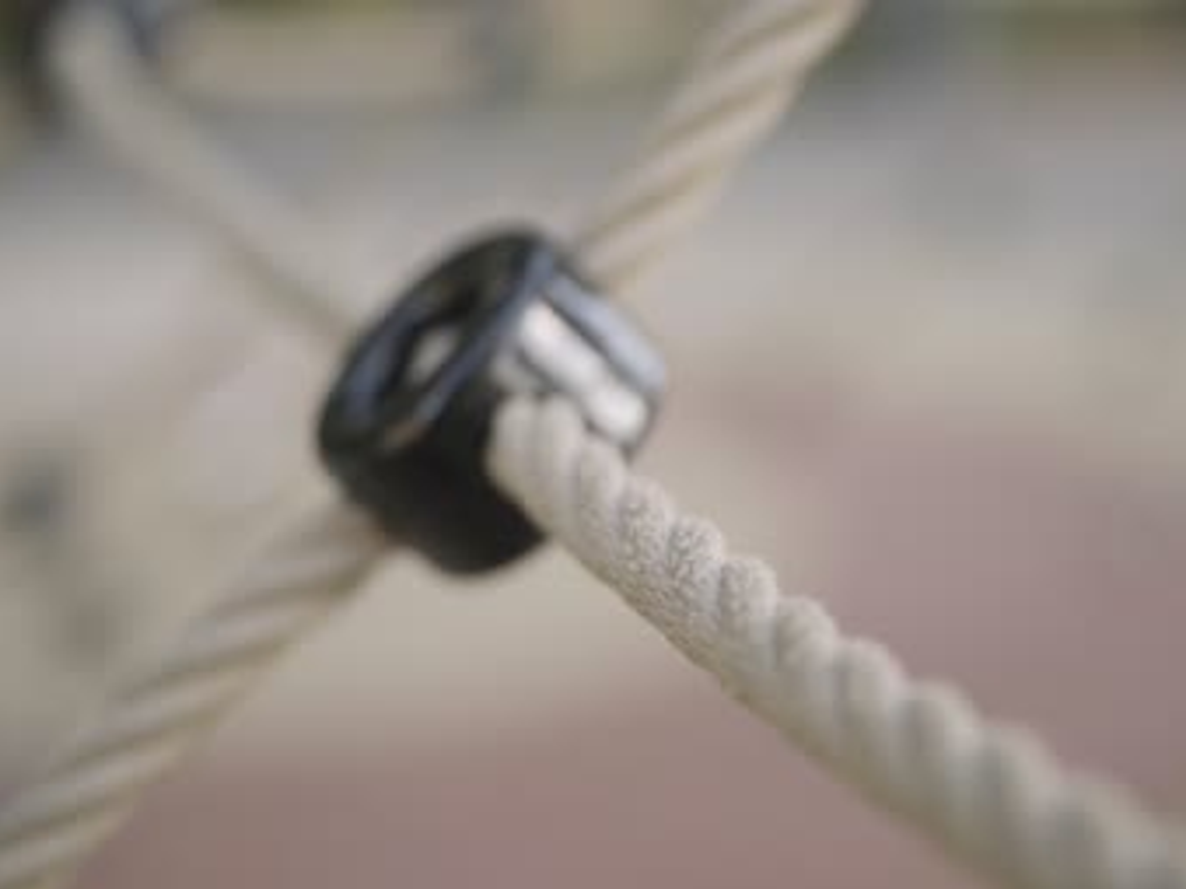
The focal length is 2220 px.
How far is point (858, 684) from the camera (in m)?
0.299
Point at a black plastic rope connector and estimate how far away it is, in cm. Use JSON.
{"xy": [463, 386], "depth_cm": 37.7}
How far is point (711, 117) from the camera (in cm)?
39.8
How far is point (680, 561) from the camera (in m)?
0.324
